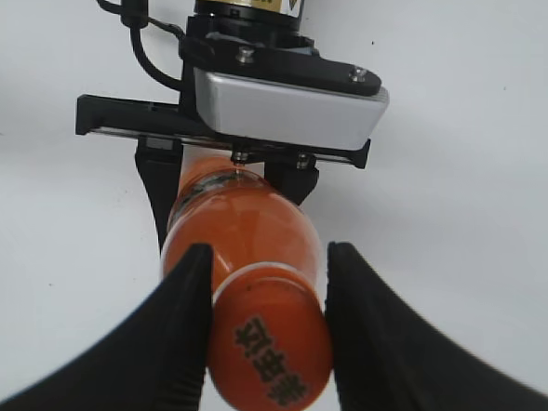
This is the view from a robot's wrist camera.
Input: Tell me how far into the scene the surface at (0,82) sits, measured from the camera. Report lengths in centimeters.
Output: That's 30.3 centimeters.
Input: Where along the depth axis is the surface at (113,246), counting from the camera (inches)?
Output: About 13.2 inches from the camera.
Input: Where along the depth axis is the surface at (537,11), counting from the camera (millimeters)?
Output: About 365 millimeters.
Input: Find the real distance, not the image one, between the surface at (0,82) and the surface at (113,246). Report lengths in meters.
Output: My estimate is 0.133 meters.
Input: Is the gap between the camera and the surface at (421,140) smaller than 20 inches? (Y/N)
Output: Y
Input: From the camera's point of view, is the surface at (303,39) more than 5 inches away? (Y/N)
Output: Y
